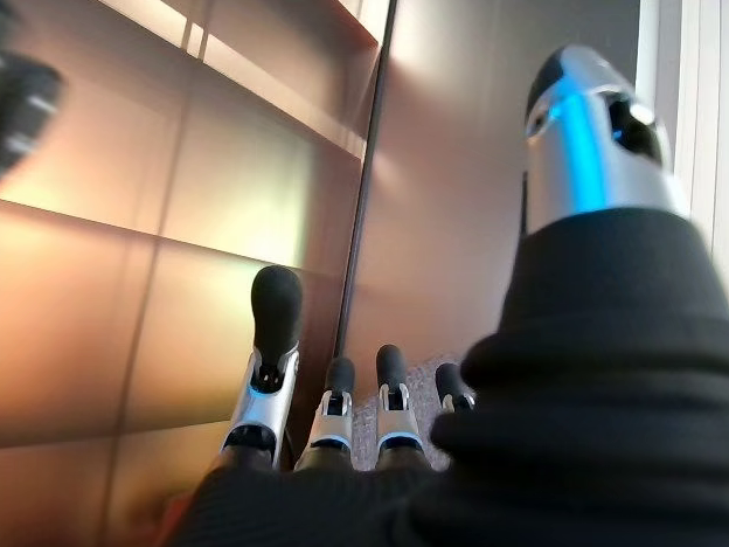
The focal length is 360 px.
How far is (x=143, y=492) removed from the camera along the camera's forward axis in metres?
0.76

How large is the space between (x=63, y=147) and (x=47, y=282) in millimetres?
245

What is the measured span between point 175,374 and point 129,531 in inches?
12.71

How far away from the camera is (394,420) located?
0.388 feet

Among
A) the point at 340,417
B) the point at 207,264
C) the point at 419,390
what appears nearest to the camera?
the point at 340,417

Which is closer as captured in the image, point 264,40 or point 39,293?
point 39,293

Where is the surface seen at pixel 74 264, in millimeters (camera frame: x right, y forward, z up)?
(-544, 676, 16)

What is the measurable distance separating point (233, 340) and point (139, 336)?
207mm

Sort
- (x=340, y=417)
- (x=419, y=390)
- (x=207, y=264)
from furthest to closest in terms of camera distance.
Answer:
(x=207, y=264) > (x=419, y=390) > (x=340, y=417)

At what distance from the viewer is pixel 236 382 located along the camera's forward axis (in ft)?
2.98

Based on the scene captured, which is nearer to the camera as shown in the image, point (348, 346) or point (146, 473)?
point (146, 473)

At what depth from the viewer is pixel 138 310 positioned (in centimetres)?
75.4

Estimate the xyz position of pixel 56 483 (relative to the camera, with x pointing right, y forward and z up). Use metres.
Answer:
(-0.567, 0.651, -0.387)

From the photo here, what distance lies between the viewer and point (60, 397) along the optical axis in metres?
0.66

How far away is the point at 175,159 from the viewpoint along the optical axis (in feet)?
2.61

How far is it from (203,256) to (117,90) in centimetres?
36.3

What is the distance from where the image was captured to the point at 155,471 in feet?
2.54

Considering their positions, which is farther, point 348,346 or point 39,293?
point 348,346

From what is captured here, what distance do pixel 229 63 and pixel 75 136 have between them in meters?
0.39

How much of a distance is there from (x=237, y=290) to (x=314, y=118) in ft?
1.80

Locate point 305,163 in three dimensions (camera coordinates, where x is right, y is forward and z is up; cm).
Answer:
(-17.1, 104.4, 31.8)

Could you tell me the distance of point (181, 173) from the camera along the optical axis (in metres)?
0.80

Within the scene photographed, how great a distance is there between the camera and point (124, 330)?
73.5 centimetres
